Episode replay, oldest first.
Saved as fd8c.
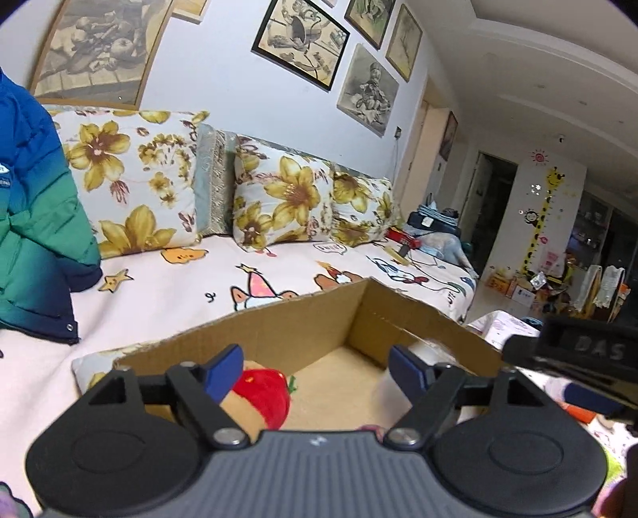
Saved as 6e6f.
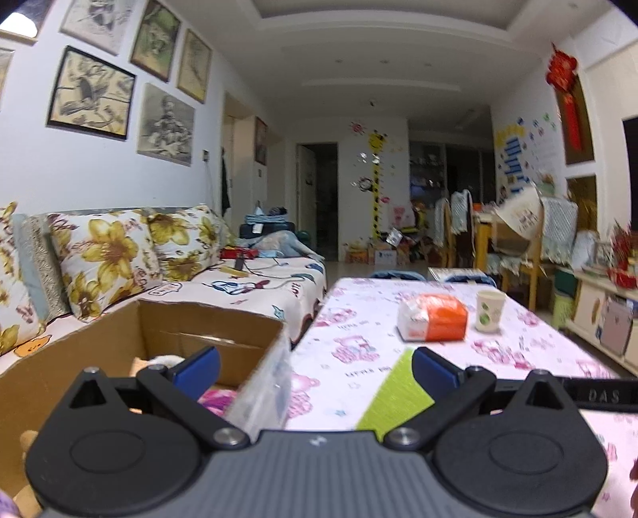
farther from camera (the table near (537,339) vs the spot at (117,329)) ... table near (537,339)
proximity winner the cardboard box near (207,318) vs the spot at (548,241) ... cardboard box near (207,318)
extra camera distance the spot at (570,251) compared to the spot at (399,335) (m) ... 0.82
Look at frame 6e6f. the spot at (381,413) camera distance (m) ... 0.20
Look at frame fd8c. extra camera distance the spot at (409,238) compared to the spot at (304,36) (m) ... 0.70
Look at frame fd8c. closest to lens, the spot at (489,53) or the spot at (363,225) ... spot at (363,225)
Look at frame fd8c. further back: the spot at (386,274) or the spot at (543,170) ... spot at (543,170)
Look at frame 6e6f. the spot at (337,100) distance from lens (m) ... 2.90
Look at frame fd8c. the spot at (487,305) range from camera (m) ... 2.55
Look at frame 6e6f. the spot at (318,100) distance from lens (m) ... 2.89
